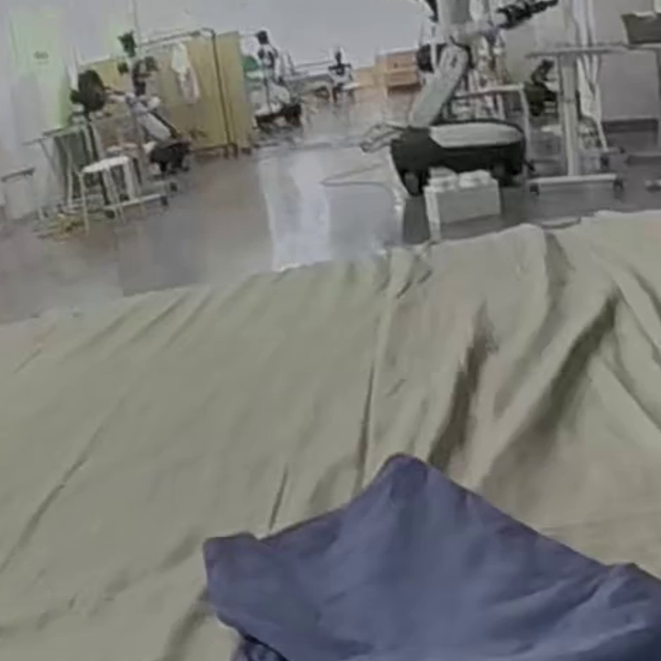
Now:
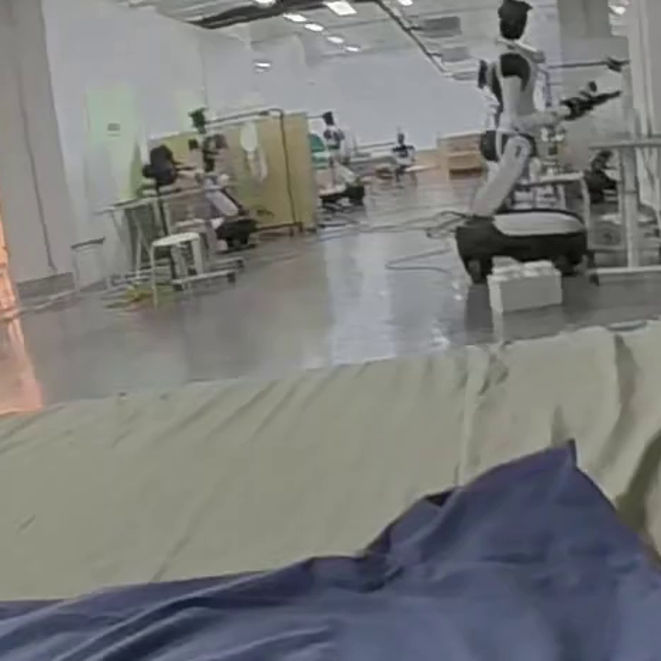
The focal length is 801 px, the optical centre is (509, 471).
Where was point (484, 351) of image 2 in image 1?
[409, 253]
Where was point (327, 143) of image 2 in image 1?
[262, 62]
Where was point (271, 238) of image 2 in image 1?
[205, 160]
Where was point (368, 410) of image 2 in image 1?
[283, 317]
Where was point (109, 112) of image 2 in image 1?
[36, 40]
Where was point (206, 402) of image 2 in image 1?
[118, 319]
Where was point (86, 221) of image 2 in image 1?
[16, 153]
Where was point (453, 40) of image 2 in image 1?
out of view
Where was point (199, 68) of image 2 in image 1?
out of view
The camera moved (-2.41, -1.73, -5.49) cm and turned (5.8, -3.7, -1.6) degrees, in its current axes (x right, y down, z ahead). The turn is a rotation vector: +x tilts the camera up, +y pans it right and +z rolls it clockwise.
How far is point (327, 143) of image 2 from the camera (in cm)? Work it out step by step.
In image 1: (262, 62)
Lens distortion: too large to triangulate
Depth ≈ 658.8 cm
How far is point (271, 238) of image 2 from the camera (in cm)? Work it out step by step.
In image 1: (205, 160)
Lens distortion: too large to triangulate
Depth ≈ 678.5 cm
